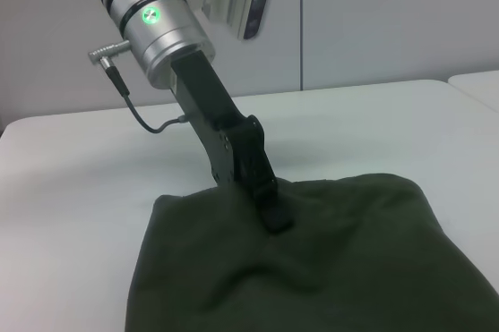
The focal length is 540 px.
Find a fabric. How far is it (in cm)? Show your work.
Location: (361, 295)
Edge pixels: (133, 279), (485, 279)
Apparent size = 485 - 133 = 352 px
Actual size ~ 23.8 cm
Distance = focal length * actual size / apparent size = 540 * 23.8 / 352 = 36.5 cm
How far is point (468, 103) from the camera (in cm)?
71.4
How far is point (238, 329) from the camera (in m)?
0.341
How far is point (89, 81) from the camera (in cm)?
71.5
